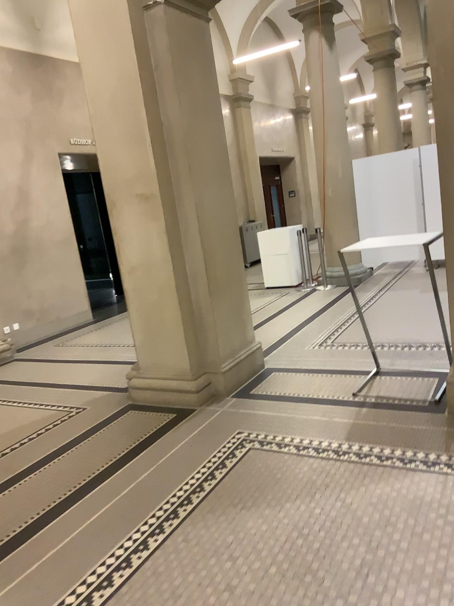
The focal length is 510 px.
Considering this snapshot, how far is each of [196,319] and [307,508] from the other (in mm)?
1905

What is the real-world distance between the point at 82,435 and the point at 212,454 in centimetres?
115

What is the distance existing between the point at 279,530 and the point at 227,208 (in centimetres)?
265

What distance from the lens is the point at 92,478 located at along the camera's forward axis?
3.15 meters

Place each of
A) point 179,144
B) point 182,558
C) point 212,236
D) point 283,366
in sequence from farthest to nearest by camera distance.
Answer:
point 283,366 → point 212,236 → point 179,144 → point 182,558

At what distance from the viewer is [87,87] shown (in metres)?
3.99

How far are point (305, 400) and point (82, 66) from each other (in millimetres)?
3111

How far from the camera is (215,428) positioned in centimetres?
360

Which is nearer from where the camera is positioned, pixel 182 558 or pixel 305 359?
pixel 182 558

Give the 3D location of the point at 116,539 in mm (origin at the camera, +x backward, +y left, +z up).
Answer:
(-2496, 543, -1200)

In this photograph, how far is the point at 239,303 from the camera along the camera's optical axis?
4426mm

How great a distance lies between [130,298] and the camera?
4109 mm

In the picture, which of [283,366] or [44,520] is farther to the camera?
[283,366]

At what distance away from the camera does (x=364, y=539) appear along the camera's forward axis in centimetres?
224

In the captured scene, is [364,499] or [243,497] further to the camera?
[243,497]

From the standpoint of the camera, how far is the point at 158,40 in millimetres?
3697

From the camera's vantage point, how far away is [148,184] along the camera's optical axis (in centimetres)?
386

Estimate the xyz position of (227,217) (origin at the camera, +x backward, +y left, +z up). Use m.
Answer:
(-4.28, -0.01, 0.67)

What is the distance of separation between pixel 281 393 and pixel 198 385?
2.21ft

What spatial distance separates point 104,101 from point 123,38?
48cm

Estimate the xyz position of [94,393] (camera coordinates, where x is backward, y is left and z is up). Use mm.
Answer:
(-4668, 1212, -891)

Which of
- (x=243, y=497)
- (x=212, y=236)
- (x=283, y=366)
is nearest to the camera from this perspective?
(x=243, y=497)

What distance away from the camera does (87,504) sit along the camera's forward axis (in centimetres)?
287
